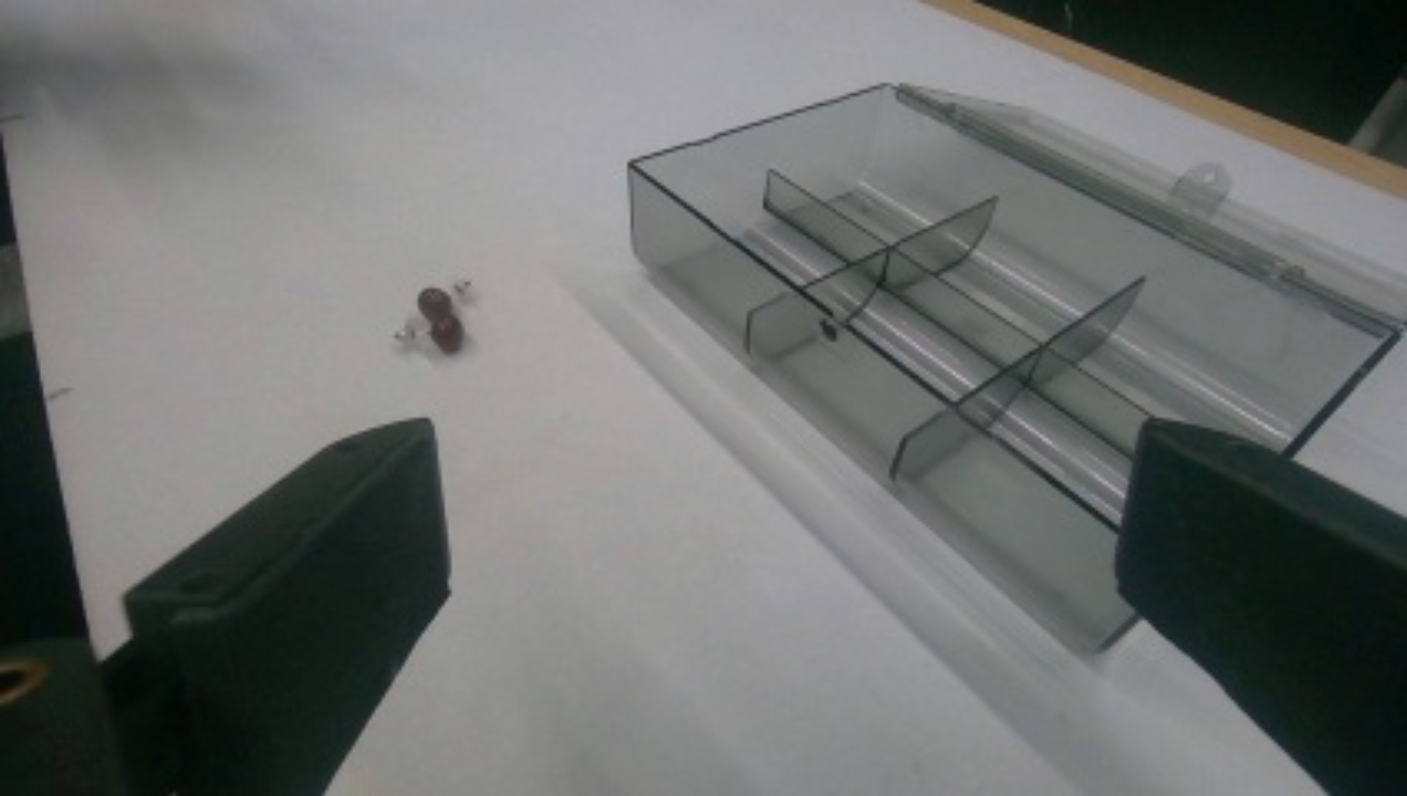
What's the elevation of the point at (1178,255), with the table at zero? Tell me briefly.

Measured up from the table, the point at (1178,255) is at 0.038 m.

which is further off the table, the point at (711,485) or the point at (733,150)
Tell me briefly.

The one that's higher is the point at (733,150).

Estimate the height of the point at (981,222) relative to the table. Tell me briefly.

The point at (981,222) is 0.019 m above the table.

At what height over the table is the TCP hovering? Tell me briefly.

The tool tip's height over the table is 0.072 m.

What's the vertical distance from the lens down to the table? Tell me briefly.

The lens's height over the table is 0.156 m.

